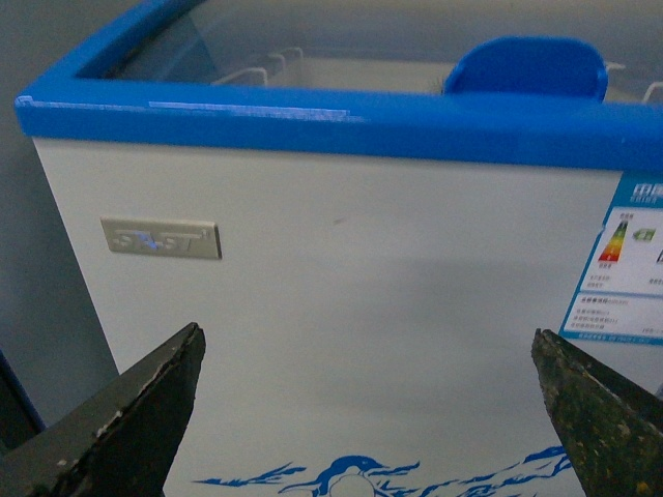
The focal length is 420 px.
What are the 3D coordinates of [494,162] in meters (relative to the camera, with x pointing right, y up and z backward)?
(0.082, 0.047, -0.207)

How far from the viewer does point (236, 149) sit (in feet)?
0.72

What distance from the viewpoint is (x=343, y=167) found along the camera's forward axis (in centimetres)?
21.8

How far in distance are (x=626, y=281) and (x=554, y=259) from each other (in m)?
0.05

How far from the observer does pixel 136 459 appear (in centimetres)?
7.2

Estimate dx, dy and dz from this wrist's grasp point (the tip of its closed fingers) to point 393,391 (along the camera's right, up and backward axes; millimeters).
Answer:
(35, -77, -194)

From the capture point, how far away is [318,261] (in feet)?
0.81

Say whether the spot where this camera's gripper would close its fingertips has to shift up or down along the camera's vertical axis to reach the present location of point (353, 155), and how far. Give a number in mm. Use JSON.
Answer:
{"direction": "up", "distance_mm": 73}

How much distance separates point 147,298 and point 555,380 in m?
0.25

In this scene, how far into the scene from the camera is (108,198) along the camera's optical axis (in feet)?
0.79

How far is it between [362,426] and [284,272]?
0.15m

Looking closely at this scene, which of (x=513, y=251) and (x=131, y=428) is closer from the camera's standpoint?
(x=131, y=428)

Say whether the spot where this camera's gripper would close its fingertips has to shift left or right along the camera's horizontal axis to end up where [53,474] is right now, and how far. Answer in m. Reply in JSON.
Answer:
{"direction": "left", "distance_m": 0.047}

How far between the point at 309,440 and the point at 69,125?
0.906 feet

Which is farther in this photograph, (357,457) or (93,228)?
(357,457)

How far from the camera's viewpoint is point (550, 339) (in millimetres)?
93

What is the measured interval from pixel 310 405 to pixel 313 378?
1.17 inches

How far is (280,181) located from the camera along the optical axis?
0.23m

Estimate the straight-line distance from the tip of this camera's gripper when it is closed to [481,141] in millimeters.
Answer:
143

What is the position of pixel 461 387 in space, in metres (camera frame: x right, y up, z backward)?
(0.091, -0.093, -0.287)

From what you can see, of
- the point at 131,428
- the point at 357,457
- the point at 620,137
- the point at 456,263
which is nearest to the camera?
the point at 131,428

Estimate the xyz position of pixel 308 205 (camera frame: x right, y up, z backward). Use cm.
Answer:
(-1.3, 2.7, -23.1)

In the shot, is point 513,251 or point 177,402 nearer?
point 177,402

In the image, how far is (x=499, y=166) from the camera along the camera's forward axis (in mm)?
211

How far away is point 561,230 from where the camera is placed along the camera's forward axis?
0.745 feet

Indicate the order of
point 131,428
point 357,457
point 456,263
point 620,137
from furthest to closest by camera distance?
point 357,457 > point 456,263 > point 620,137 > point 131,428
